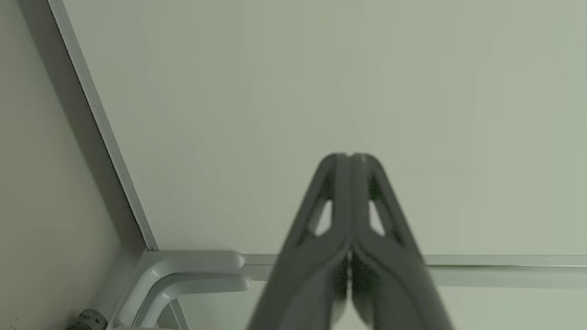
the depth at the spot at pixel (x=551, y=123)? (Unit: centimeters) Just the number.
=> 71.8
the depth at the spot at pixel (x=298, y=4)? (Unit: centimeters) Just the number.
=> 68.4
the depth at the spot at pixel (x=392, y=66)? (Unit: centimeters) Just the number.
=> 71.1
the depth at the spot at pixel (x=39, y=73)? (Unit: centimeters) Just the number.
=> 82.6
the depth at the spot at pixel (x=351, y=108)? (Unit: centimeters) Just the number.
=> 75.2
